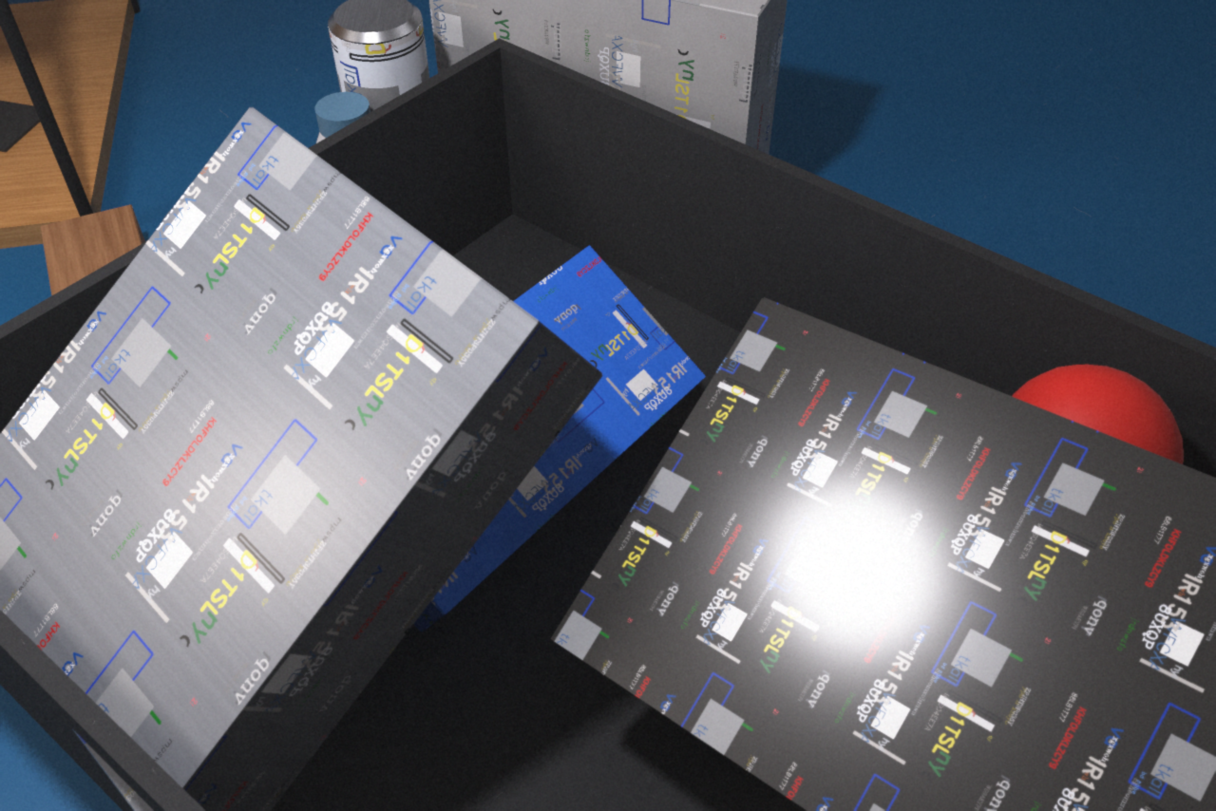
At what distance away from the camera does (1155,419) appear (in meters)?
0.448

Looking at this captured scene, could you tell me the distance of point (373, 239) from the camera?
0.399 m

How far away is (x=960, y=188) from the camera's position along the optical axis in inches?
29.84

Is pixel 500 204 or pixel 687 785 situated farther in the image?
pixel 500 204

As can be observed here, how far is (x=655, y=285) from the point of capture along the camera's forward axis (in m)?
0.683

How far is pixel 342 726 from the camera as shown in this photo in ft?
1.600

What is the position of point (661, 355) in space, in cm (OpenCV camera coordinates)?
(2.6, -2.4, 55.7)

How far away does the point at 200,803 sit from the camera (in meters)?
0.380

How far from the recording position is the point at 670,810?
1.516 ft

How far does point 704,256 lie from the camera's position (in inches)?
25.20

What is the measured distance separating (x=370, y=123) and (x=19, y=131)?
329mm

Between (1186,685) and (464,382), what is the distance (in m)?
0.239

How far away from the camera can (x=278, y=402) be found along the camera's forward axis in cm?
39.5

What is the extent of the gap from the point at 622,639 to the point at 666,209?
0.297m

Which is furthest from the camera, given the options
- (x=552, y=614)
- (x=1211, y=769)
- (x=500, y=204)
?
(x=500, y=204)

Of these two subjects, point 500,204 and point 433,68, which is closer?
point 500,204

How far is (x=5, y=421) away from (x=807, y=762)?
0.373 m

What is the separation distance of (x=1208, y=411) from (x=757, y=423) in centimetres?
21.1

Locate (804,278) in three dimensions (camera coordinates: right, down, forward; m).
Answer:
(0.103, -0.067, 0.600)

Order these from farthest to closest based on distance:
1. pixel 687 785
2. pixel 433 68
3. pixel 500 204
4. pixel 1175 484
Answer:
1. pixel 433 68
2. pixel 500 204
3. pixel 687 785
4. pixel 1175 484

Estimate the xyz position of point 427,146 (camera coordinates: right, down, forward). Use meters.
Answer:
(-0.101, -0.145, 0.640)

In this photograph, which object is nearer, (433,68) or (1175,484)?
(1175,484)

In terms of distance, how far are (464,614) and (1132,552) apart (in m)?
0.290
